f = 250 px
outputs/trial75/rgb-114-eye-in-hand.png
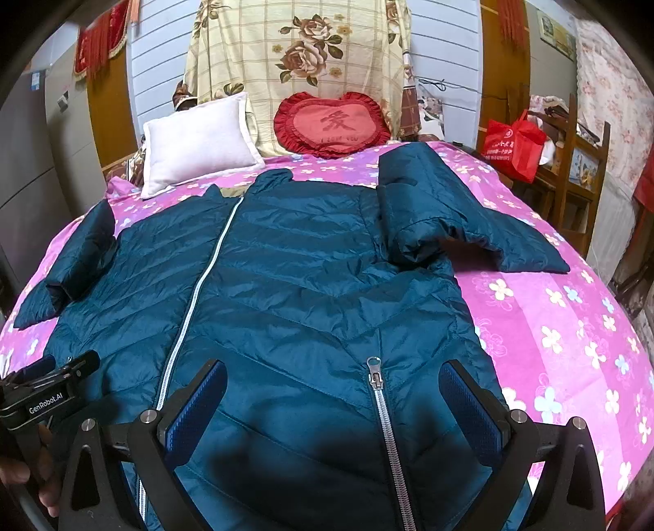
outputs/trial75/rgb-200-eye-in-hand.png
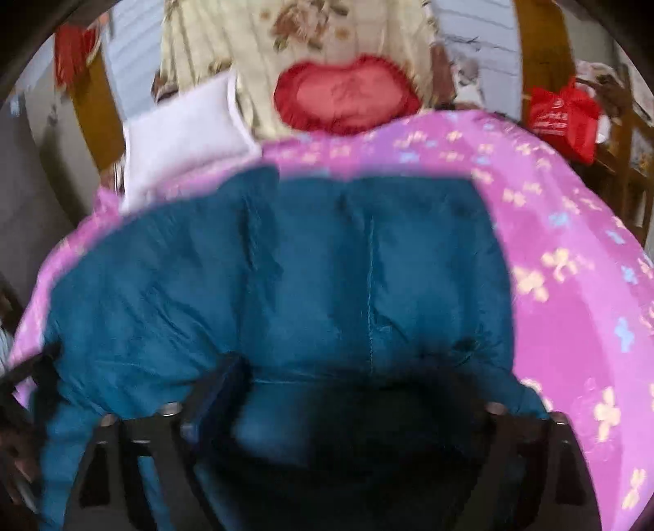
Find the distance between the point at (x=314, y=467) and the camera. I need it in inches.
4 inches

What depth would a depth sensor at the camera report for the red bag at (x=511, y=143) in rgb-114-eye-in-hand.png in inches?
30 inches

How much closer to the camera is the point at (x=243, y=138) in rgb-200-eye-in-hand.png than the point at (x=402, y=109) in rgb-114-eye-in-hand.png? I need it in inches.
9 inches

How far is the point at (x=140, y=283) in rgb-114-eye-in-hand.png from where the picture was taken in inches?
11 inches

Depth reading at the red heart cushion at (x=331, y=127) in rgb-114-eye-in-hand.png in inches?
32 inches

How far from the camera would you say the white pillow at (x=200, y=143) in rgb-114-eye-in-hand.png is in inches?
25 inches

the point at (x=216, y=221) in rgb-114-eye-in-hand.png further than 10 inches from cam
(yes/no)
yes

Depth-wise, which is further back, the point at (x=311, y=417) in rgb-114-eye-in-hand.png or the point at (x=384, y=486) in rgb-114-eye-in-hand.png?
the point at (x=311, y=417) in rgb-114-eye-in-hand.png

